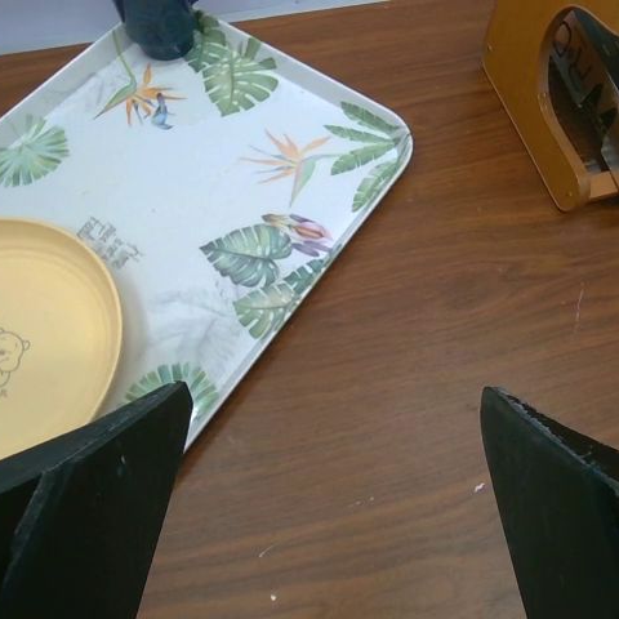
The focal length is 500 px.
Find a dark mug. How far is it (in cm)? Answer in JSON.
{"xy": [160, 25], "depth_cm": 43.6}
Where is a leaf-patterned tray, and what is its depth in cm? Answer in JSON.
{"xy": [219, 170], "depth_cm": 42.1}
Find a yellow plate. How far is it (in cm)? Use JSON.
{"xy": [31, 306], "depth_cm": 36.4}
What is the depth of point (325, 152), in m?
0.433
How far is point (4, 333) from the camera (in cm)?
35.6
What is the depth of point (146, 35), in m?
0.442
